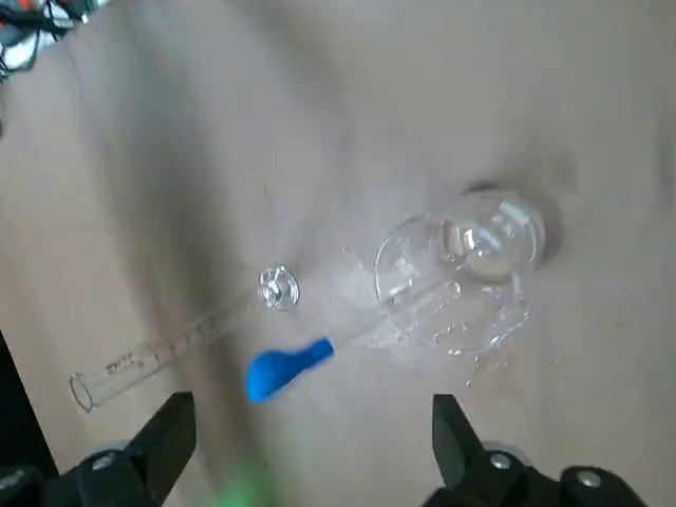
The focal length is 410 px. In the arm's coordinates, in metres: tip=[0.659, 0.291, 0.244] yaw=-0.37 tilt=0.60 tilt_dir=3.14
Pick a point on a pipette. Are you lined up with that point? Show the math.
Pipette: pixel (283, 370)
Going straight down, the gripper lands at: (477, 248)
Error right in the picture ≈ -0.083 m
Error up in the picture ≈ -0.060 m
Picture right, in the arm's axes = (cos(yaw), sin(yaw)) = (cos(-0.37), sin(-0.37)) = (0.932, -0.362)
Picture up, in the arm's axes = (-sin(yaw), cos(yaw)) = (0.362, 0.932)
Move = error right × picture right + error up × picture up = -0.083 × (0.932, -0.362) + (-0.060) × (0.362, 0.932) = (-0.099, -0.026) m
New position = tip + move = (0.659, 0.291) + (-0.099, -0.026) = (0.560, 0.265) m
Distance to move = √((-0.099)² + (-0.026)²) = 0.102 m
Lined up (within 0.02 m)? 0.102 ≥ 0.02, so no
